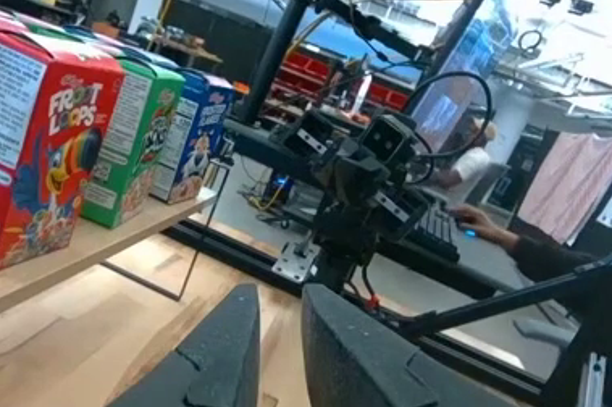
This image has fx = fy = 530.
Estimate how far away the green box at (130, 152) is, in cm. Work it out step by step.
Real span ≈ 12.3 cm
Edge pixels: (112, 227), (152, 64)
Apparent span = sqrt((152 - 112)^2 + (227 - 64)^2) = 168 px
Depth = focal length * real span / apparent span = 530 * 12.3 / 168 = 38.8 cm
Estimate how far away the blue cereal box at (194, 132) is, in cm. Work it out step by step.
Real span ≈ 12.4 cm
Edge pixels: (179, 201), (208, 75)
Apparent span = sqrt((208 - 179)^2 + (201 - 75)^2) = 129 px
Depth = focal length * real span / apparent span = 530 * 12.4 / 129 = 50.9 cm
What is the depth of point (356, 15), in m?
1.28
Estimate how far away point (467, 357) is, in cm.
76.9
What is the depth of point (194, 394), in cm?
6.2
